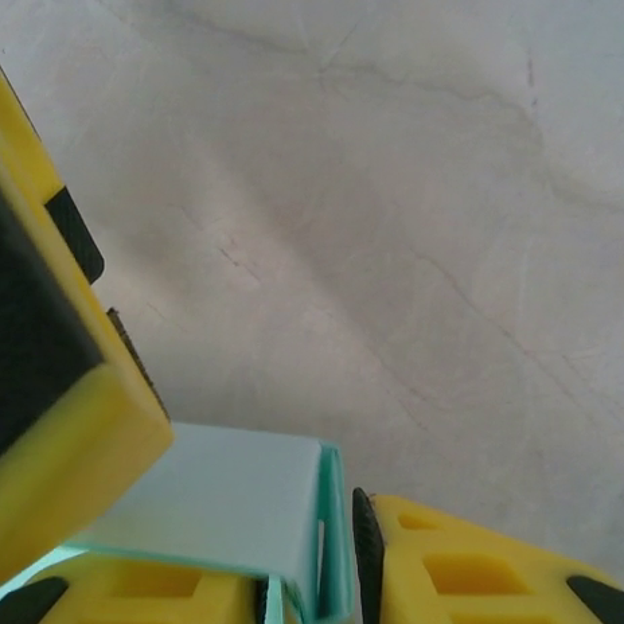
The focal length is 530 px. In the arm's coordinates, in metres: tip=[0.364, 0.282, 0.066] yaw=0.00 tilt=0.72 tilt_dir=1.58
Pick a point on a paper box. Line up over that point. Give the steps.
Paper box: pixel (234, 500)
Going straight down, the gripper lands at: (314, 524)
Offset right in the picture ~ -0.012 m
Offset up in the picture ~ 0.005 m
Picture right, in the arm's axes = (cos(yaw), sin(yaw)) = (cos(0.00), sin(0.00)) = (1.000, 0.000)
Picture up, in the arm's axes = (-sin(yaw), cos(yaw)) = (0.000, 1.000)
Move = offset right * picture right + offset up * picture up = -0.012 * (1.000, 0.000) + 0.005 * (0.000, 1.000) = (-0.012, 0.005) m
Target = tip + move = (0.364, 0.282) + (-0.012, 0.005) = (0.352, 0.287) m
Length of the move = sqrt((-0.012)**2 + 0.005**2) = 0.013 m
Lined up before the move (within 0.02 m)? 0.013 < 0.02, so yes
